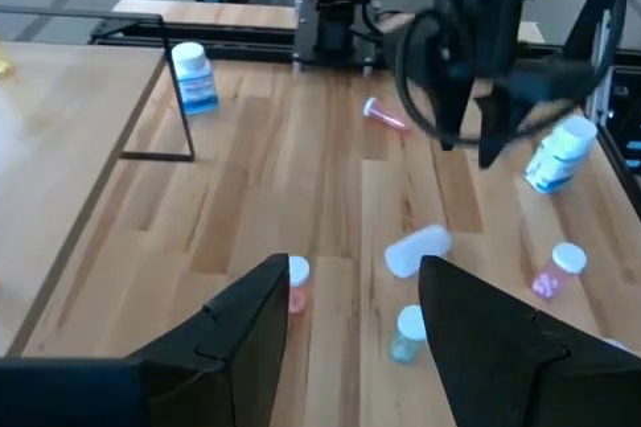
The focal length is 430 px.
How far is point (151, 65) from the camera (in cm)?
39.1
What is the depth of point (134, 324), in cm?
38.1
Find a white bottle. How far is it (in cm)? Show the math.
Pixel: (562, 152)
Endpoints: (535, 187), (586, 119)
Apparent size = sqrt((586 - 535)**2 + (187 - 119)**2) = 85 px
Actual size ~ 8.9 cm
Depth = focal length * actual size / apparent size = 430 * 8.9 / 85 = 45.0 cm
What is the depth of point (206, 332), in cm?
6.6
